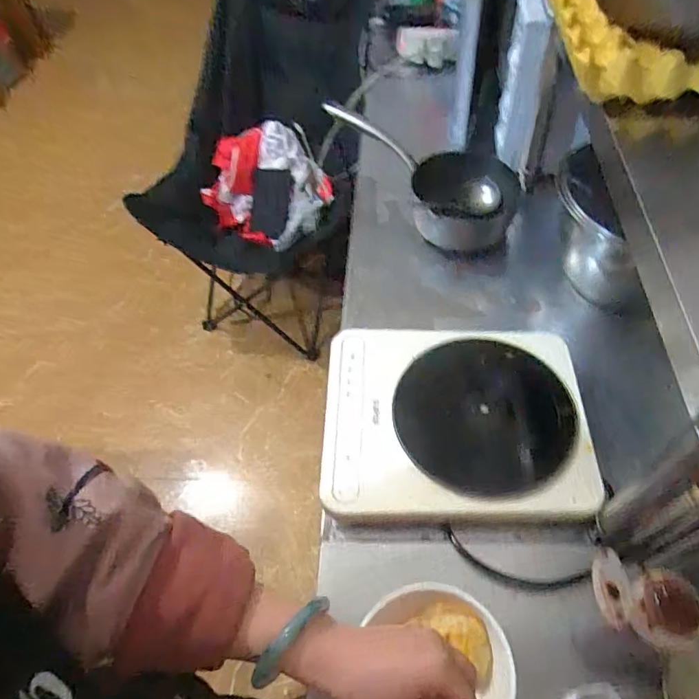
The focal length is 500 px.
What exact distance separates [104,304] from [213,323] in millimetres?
393

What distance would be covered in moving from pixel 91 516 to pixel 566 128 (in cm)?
80.7

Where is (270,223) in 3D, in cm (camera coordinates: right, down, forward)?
(-23.3, -37.9, 161.7)

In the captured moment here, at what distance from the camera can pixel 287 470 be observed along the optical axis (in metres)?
1.36

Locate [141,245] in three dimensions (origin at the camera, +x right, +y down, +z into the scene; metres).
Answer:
(-0.694, -0.346, 1.850)

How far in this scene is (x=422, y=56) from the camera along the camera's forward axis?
1.11m

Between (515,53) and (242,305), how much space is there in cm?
101.0

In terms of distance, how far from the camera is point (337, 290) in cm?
150.7

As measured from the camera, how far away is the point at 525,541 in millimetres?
508

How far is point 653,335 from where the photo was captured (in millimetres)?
717

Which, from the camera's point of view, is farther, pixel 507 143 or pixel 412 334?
pixel 507 143

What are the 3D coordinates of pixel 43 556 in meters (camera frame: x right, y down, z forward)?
(-0.167, 0.116, 0.292)

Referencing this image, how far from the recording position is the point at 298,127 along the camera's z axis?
1.55 metres

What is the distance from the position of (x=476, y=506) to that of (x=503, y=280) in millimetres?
399

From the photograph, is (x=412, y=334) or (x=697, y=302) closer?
(x=412, y=334)

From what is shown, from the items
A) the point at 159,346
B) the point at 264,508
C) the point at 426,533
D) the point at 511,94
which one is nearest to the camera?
the point at 426,533

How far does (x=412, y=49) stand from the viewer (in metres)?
1.12

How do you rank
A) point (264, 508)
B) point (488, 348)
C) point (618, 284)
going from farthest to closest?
point (264, 508)
point (618, 284)
point (488, 348)

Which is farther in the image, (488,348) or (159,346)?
(159,346)

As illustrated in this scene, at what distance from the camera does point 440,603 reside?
0.44 m

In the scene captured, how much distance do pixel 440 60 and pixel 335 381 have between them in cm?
86.4

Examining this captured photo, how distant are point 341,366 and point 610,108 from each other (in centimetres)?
41.6

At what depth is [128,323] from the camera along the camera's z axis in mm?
1695
